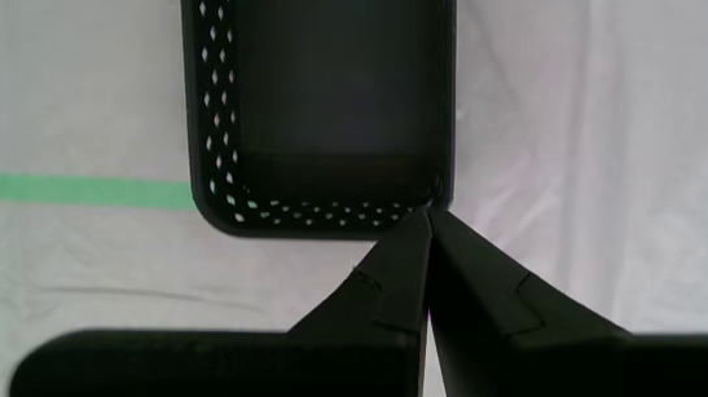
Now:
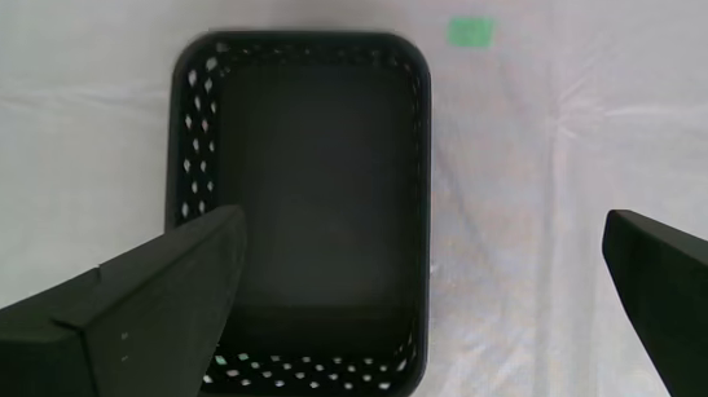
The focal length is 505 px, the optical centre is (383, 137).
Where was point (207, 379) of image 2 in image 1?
[239, 218]
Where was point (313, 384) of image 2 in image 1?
[342, 222]
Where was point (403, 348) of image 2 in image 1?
[430, 190]
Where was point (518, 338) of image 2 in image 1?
[546, 181]
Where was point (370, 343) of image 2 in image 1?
[398, 189]
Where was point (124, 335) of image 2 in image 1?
on the gripper
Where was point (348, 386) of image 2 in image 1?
[376, 223]
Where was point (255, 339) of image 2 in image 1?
[283, 184]
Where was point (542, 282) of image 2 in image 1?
[573, 126]
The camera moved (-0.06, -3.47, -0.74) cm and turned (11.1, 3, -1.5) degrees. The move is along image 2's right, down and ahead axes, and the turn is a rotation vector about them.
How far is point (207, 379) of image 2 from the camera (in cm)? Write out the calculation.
Same point in image 1: (239, 218)
Lens distortion: small
Without the rotation = (239, 218) rotated by (-11.1, -3, 1.5) degrees = (198, 321)
Disparity in y = 321 - 379 = -58 px
Pixels from centre = 321 - 137 = 184 px
Depth = (focal length * move down - pixels from centre * move ahead) / disparity = (505 * (-3.47) - 184 * (-0.74)) / (-58) = (-1752.35 - (-136.16)) / (-58) = -1616.19 / (-58) = 27.9 cm
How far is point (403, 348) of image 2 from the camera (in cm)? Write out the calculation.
Same point in image 1: (430, 190)
Lens distortion: small
Without the rotation = (430, 190) rotated by (-11.1, -3, 1.5) degrees = (402, 293)
Disparity in y = 293 - 348 = -55 px
Pixels from centre = 293 - 137 = 156 px
Depth = (focal length * move down - pixels from centre * move ahead) / disparity = (505 * (-3.47) - 156 * (-0.74)) / (-55) = (-1752.35 - (-115.44)) / (-55) = -1636.91 / (-55) = 29.8 cm
